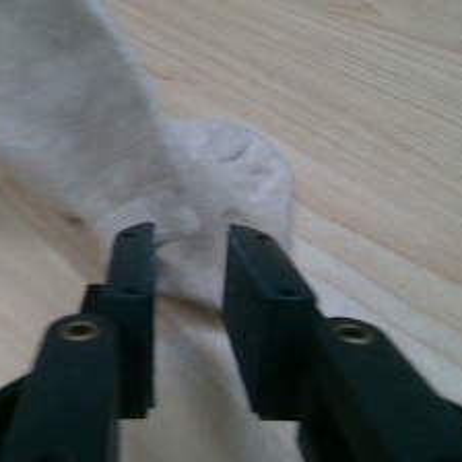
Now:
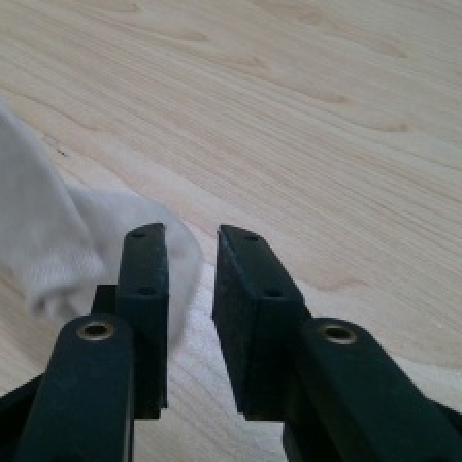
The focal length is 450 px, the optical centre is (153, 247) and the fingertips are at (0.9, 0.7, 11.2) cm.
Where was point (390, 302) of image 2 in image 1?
out of view
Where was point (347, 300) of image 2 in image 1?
out of view
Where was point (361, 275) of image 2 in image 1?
out of view
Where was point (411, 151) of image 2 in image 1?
out of view
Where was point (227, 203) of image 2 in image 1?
[330, 168]
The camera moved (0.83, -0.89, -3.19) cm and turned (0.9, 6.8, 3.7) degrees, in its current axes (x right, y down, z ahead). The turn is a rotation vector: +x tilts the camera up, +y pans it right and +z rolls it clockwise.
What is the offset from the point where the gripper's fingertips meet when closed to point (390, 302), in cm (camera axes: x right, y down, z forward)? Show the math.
In image 1: out of view, so can't triangulate
Estimated depth ≈ 16.8 cm
Right of the camera = (x − centre x) × depth ÷ focal length = (390 − 153) × 16.8 ÷ 450 = 8.8 cm
Down from the camera = (y − centre y) × depth ÷ focal length = (302 − 247) × 16.8 ÷ 450 = 2.1 cm
From the fingertips = (right, down, depth) − fingertips = (8.8, 2.1, 16.8) − (0.9, 0.7, 11.2) = (7.9, 1.4, 5.6) cm
If I closed now, would that point be between the fingertips? no
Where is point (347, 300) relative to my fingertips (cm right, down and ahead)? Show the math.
In image 1: out of view, so can't triangulate
Estimated depth ≈ 16.9 cm
Right of the camera = (x − centre x) × depth ÷ focal length = (347 − 153) × 16.9 ÷ 450 = 7.3 cm
Down from the camera = (y − centre y) × depth ÷ focal length = (300 − 247) × 16.9 ÷ 450 = 2.0 cm
From the fingertips = (right, down, depth) − fingertips = (7.3, 2.0, 16.9) − (0.9, 0.7, 11.2) = (6.4, 1.3, 5.7) cm
If I closed now, would that point be between the fingertips? no
